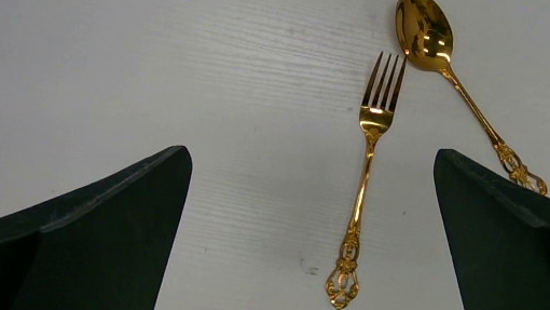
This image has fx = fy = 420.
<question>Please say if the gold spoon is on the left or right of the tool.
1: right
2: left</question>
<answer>1</answer>
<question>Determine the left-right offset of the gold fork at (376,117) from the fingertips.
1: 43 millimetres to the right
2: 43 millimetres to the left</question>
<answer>1</answer>
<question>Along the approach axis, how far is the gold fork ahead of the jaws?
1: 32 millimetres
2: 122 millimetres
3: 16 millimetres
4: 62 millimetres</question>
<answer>2</answer>
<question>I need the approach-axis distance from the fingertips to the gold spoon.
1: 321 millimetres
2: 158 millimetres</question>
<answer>2</answer>
